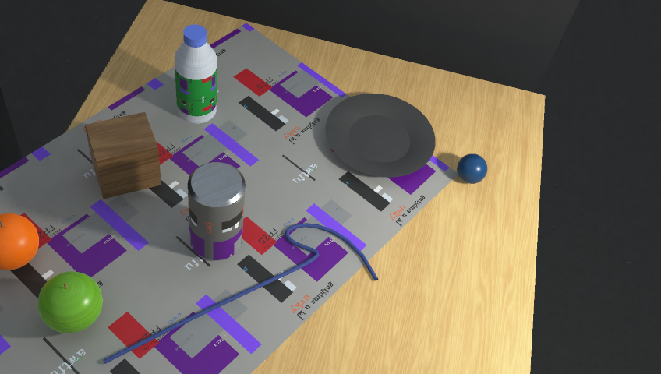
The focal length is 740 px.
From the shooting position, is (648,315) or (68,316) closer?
(68,316)

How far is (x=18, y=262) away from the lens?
0.856 meters

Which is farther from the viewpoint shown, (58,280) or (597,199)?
(597,199)

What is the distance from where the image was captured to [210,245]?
0.895 m

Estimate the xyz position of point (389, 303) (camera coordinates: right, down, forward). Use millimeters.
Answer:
(73, 145, 922)

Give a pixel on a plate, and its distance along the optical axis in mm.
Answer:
[380,135], 1087 mm

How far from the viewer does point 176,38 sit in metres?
1.163

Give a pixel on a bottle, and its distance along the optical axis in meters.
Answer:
(196, 76), 0.988 meters

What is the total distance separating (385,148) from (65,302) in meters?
0.491

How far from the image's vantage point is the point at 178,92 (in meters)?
1.025

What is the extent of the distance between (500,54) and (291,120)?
42.3cm

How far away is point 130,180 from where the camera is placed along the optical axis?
0.954 m

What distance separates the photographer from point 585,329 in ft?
5.523

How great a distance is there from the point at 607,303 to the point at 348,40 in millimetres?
913

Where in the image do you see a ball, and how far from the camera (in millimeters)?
[471, 168], 1025 millimeters

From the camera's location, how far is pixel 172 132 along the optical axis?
1.045 meters

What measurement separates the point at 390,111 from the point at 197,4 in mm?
461

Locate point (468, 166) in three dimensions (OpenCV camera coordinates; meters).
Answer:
(0.192, -0.029, 1.027)

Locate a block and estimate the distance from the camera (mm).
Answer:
[124,154], 911 mm

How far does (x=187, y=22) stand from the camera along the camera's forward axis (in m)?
1.188
